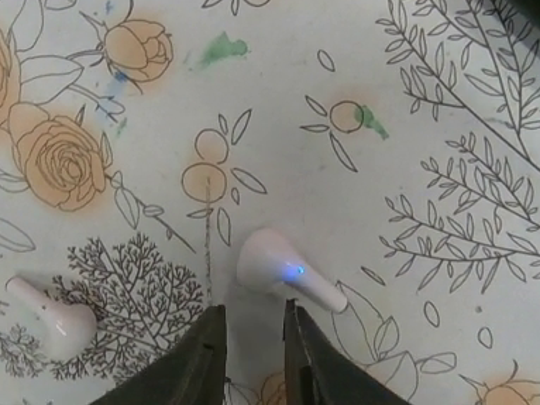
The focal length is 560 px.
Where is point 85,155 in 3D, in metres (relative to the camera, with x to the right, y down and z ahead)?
(-0.053, -0.013, 0.158)

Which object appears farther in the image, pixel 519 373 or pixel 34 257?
pixel 34 257

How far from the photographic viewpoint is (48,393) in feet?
0.576

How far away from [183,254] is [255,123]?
0.139ft

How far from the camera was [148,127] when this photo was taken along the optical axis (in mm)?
153

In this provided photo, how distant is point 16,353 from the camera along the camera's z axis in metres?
0.175

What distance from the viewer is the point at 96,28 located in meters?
0.151

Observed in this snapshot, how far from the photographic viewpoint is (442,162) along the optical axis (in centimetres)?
14.1

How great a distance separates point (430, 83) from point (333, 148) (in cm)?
2.8

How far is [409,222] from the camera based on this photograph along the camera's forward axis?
0.145 m

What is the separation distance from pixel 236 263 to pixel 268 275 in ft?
0.033

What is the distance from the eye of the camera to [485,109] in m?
0.137

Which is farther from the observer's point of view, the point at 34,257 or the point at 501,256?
the point at 34,257

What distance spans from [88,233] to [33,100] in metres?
0.040

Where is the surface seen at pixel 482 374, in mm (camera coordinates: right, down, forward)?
(58, 47, 149)

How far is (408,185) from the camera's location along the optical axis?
0.143 m

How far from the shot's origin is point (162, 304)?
0.532ft

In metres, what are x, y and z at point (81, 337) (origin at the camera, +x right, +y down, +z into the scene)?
(-0.055, 0.039, 0.157)

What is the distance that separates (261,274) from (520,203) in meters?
0.069

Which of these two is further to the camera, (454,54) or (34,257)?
(34,257)

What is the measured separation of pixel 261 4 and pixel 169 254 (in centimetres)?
7.1
